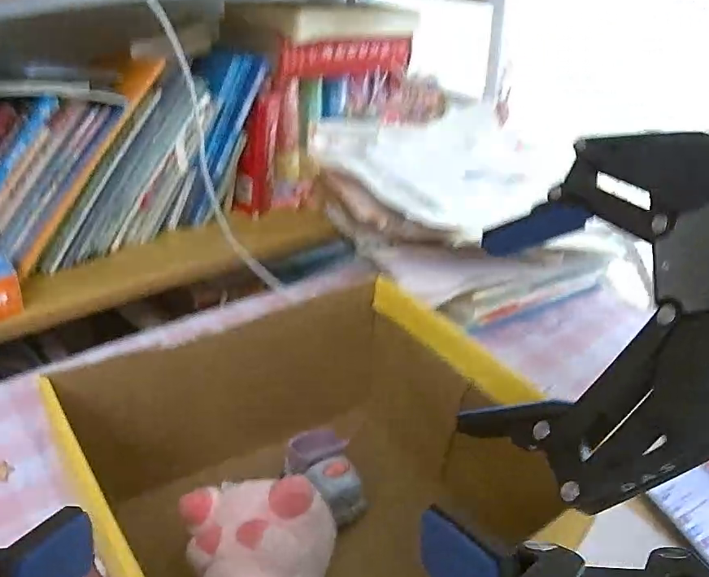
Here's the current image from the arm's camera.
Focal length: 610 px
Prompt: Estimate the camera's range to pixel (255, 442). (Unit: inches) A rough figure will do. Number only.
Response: 16

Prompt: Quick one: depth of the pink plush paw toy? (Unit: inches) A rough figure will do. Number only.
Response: 11

